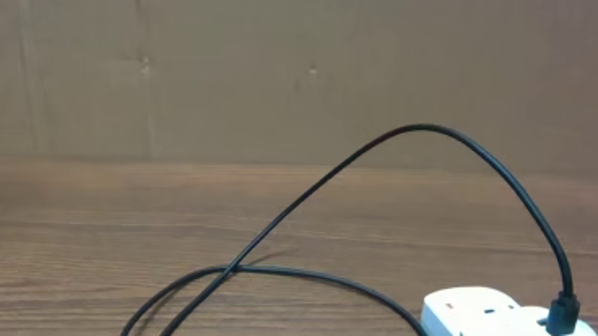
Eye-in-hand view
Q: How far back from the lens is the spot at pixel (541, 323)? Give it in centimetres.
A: 31
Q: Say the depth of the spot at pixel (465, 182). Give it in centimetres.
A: 61
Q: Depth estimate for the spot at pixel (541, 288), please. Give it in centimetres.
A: 44
